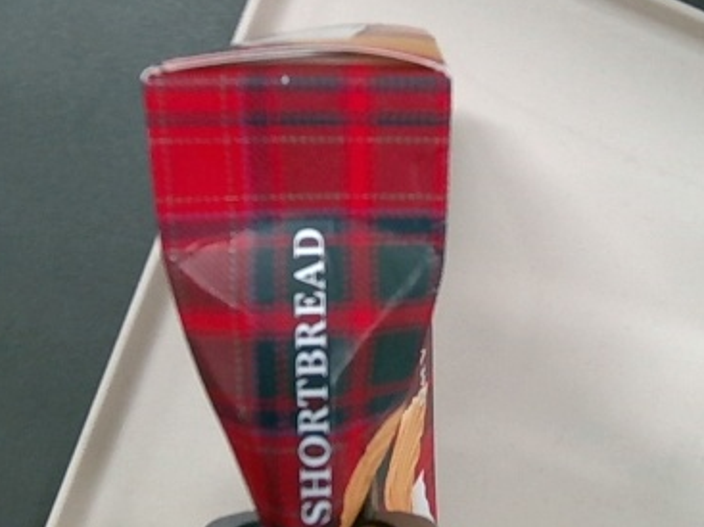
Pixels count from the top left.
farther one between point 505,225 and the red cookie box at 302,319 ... point 505,225
